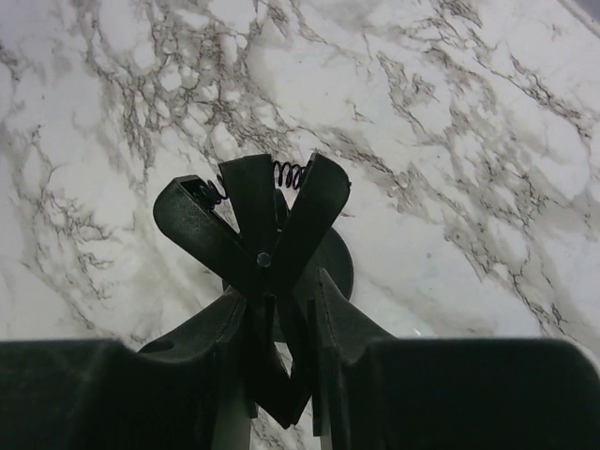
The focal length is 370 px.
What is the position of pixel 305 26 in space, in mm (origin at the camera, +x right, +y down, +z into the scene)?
(3, -200, 366)

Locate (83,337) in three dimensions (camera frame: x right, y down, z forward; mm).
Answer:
(-196, 99, 327)

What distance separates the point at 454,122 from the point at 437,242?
112 millimetres

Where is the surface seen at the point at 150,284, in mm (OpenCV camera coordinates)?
(-137, 52, 330)

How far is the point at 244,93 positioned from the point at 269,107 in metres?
0.030

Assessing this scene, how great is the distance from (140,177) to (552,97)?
1.271 ft

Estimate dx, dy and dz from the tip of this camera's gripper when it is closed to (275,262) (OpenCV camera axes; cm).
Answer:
(-0.2, -0.9, -4.1)

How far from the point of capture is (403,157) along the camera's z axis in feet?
1.081

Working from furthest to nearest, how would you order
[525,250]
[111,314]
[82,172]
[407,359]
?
1. [82,172]
2. [111,314]
3. [525,250]
4. [407,359]

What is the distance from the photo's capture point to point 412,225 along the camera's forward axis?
1.039 feet

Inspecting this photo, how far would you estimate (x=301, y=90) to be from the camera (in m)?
0.352

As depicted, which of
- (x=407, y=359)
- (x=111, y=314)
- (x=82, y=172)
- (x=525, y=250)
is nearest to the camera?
(x=407, y=359)

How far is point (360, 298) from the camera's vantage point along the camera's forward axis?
1.014ft

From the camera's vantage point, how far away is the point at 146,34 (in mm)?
383

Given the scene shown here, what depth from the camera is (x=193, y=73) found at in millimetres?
368

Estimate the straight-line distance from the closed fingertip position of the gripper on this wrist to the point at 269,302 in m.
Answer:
0.043

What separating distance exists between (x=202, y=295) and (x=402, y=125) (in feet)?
0.776

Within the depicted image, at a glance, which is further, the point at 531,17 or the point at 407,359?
the point at 531,17

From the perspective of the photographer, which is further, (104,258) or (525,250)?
(104,258)

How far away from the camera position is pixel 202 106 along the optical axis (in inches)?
14.15

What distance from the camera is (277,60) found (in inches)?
14.22

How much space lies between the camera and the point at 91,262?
340mm

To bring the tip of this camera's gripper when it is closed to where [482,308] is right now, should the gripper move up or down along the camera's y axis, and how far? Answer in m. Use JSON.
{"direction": "down", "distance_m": 0.047}

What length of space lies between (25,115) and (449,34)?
435mm

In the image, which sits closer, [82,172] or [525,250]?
[525,250]

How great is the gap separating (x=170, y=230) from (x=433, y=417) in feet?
0.292

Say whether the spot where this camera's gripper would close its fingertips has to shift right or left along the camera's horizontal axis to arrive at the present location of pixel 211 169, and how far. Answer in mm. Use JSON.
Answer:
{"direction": "left", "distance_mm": 79}
